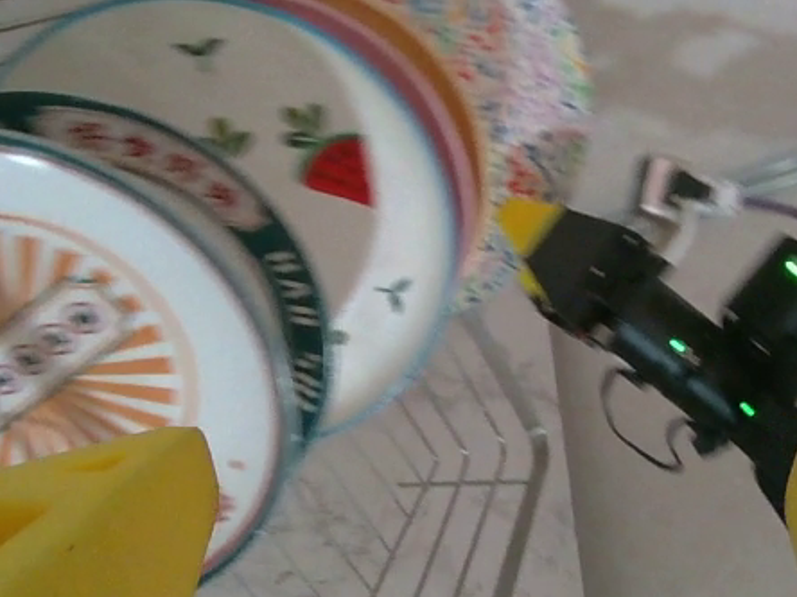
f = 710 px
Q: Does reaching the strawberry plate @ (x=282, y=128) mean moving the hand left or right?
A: left
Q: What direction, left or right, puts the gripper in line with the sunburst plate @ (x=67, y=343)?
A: left
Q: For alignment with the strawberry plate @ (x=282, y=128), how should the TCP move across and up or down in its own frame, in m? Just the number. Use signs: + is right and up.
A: -0.09, -0.03
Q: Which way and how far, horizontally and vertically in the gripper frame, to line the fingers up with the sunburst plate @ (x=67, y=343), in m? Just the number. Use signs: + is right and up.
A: -0.14, -0.07
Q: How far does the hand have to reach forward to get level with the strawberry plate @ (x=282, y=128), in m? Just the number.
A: 0.21
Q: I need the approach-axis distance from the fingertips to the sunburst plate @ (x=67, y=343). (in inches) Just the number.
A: 4
